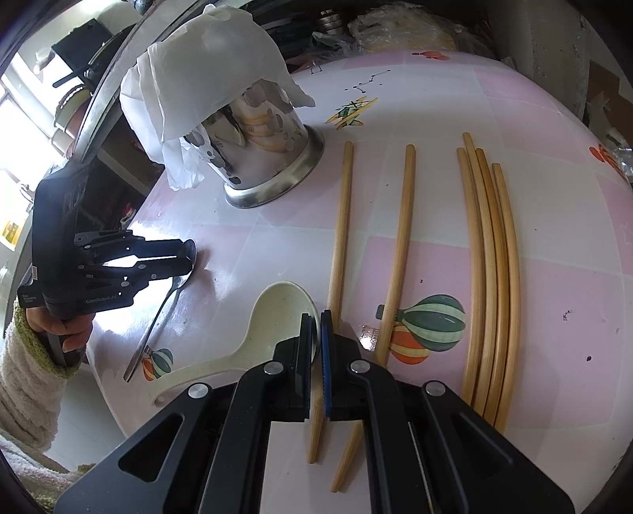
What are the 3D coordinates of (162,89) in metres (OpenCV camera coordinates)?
(-0.089, -0.101, 0.095)

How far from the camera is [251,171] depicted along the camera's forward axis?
0.623 feet

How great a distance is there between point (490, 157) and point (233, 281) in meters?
0.223

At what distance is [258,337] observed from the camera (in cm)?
14.7

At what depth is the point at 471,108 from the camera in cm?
16.4

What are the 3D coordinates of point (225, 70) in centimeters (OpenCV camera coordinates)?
(-5.4, -11.6, 10.7)

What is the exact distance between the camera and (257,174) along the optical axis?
19.3cm

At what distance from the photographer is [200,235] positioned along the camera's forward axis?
23.2 centimetres

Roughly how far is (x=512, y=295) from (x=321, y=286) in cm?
11.3

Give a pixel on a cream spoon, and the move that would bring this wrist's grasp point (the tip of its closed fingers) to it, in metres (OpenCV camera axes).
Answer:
(273,312), offset (-0.026, -0.005, 0.017)

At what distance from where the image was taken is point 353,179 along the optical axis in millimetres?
179

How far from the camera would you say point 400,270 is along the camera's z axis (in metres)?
0.129

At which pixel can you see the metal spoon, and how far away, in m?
(177, 284), 0.212 m

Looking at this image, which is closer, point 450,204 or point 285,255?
point 450,204

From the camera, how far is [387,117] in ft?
0.655

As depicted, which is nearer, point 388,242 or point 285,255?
point 388,242

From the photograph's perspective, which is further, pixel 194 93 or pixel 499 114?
pixel 499 114

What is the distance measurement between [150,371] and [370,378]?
21.0 centimetres

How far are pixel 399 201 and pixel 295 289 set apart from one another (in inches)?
3.53
